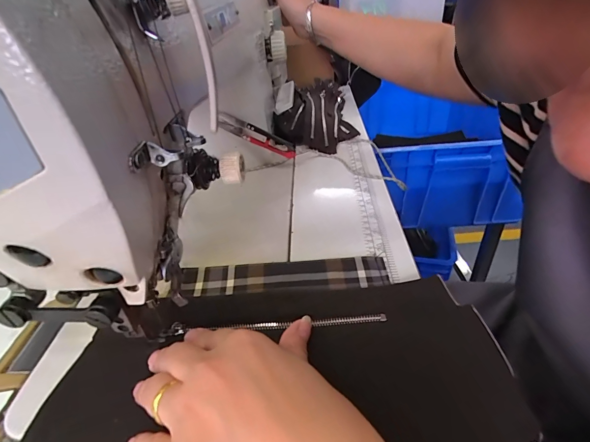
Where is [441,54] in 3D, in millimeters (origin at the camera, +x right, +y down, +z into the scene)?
(188, -214, 436)

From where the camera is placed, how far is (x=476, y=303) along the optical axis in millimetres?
464

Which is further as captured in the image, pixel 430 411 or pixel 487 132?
pixel 487 132

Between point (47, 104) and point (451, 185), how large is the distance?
2.237 ft

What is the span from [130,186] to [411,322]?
0.205m

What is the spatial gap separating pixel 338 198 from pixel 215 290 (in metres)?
0.179

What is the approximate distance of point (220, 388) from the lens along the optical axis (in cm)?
15.7

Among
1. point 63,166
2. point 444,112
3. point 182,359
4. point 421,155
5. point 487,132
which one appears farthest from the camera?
point 444,112

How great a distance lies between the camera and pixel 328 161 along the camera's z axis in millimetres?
467

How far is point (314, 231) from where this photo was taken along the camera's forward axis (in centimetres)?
35.1

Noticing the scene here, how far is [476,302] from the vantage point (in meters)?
0.465

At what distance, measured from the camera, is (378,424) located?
207 mm

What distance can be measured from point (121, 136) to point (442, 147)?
598 mm

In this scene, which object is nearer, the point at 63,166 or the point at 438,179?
the point at 63,166

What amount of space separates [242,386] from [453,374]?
0.141 m

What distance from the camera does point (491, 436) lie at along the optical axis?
188mm

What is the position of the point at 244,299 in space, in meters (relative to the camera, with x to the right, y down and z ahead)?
(-0.041, 0.063, 0.273)

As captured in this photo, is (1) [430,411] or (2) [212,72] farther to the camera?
(1) [430,411]

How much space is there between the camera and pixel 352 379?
0.230 m

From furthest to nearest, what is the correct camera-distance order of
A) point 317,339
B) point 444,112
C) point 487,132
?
point 444,112
point 487,132
point 317,339

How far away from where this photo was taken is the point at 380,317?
25.3 cm

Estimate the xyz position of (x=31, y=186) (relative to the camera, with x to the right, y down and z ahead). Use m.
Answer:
(-0.097, -0.013, 0.126)

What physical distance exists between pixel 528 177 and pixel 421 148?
0.352m
